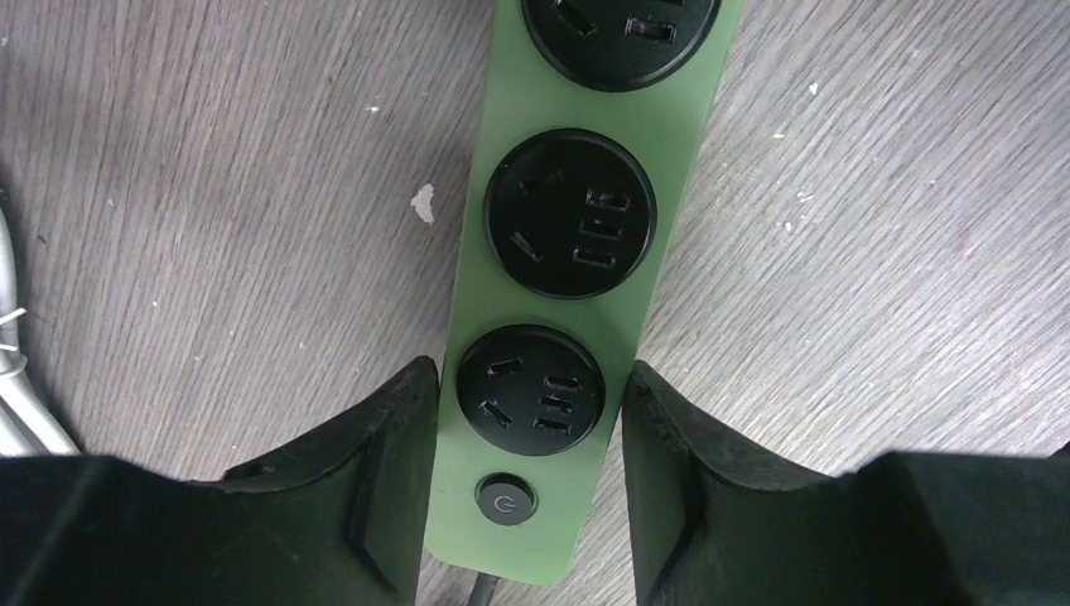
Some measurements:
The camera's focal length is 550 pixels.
### What depth would a depth sensor at the camera report for the green power strip at x=651, y=119?
10.6 centimeters

### For a two-finger grasp, how wide is the round power button at x=502, y=495?
1.5 centimeters

### The round power button at x=502, y=495 — depth?
14.3 centimeters

